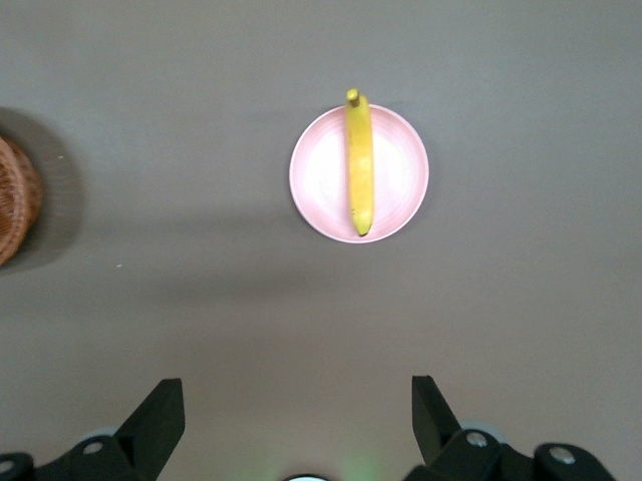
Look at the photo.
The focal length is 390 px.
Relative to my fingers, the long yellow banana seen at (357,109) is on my right.
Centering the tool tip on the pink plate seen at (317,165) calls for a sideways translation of 0.6 cm to the right.
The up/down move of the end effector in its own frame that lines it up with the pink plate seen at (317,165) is 12.3 cm up.
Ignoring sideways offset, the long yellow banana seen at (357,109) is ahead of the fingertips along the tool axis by 34.6 cm.
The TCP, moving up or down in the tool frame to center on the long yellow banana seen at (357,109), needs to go 18.7 cm up.
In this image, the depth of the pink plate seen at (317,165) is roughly 56.3 cm.
